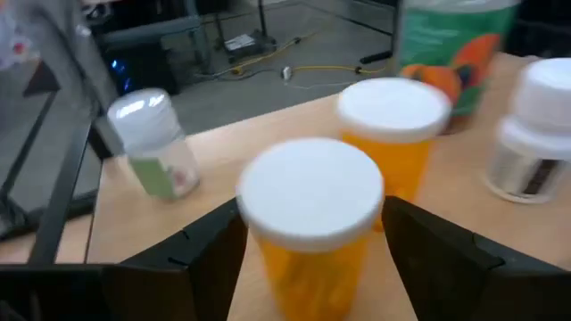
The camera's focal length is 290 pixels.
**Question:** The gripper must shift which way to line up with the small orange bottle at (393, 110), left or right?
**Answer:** right

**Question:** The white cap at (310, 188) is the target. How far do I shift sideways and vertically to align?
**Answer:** 0.3 cm left / 1.9 cm up

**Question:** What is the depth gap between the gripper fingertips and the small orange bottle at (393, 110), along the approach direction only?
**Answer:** approximately 3.0 cm

